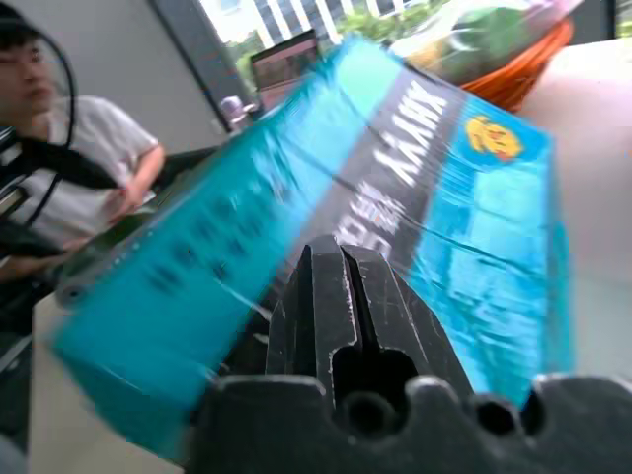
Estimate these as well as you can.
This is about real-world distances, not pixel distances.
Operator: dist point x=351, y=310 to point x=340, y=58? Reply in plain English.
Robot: Taking depth into account, point x=351, y=310 and point x=340, y=58 are 166 millimetres apart.
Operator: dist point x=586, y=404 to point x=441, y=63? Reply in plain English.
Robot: Taking depth into account, point x=586, y=404 and point x=441, y=63 are 365 millimetres apart.
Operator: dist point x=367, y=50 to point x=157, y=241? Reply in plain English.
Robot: Taking depth into account, point x=367, y=50 and point x=157, y=241 are 161 millimetres apart.
